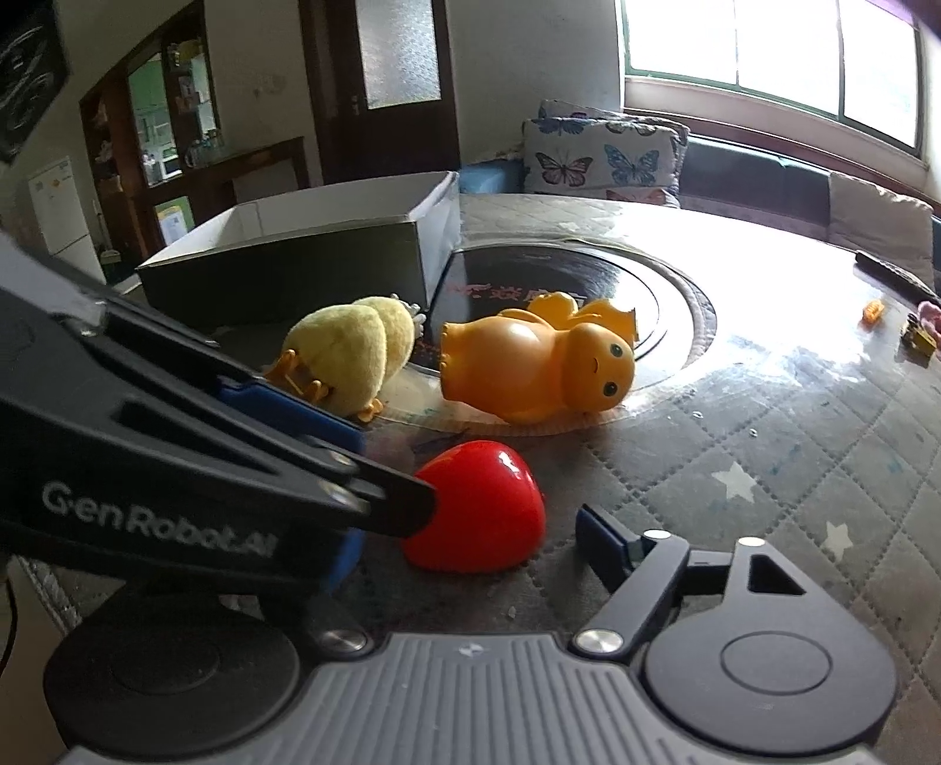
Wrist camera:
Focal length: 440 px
yellow plush chick pixel = column 353, row 348
open box position in the image = column 294, row 265
length (the orange plastic duck) (inches) = 4
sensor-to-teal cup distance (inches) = Not in the image
glossy red heart-shaped toy visible = Yes
the long lime green brick_width (inches) = Not found
